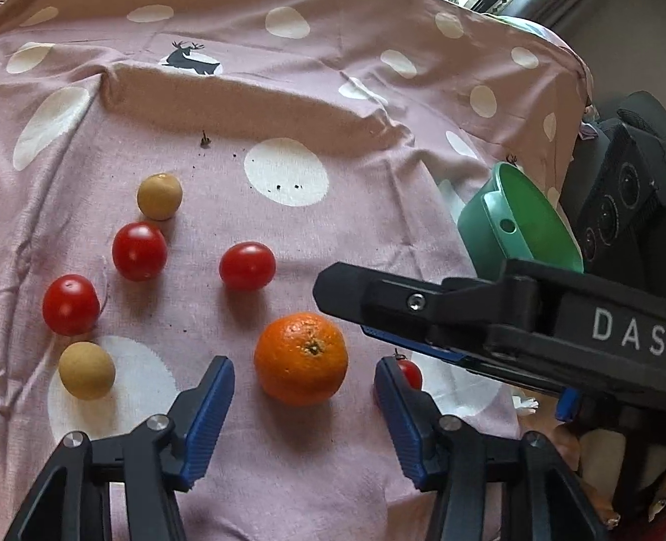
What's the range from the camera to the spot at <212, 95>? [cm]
19.6 centimetres

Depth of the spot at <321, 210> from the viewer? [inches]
8.6 inches

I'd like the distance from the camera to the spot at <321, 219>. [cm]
21.5 centimetres

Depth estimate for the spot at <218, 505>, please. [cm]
8.9 centimetres

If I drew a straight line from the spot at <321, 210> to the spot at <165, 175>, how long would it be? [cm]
11.2 centimetres

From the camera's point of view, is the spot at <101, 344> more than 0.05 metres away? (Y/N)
Y

